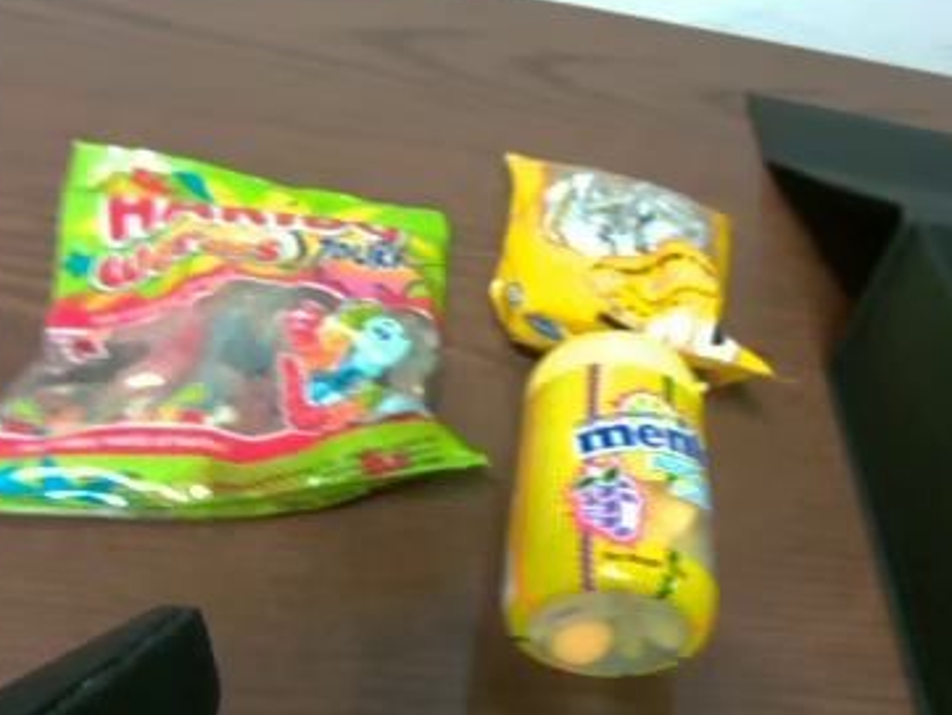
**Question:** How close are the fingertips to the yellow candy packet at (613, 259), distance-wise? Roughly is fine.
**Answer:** around 0.24 metres

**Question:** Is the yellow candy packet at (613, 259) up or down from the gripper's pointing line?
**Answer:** down

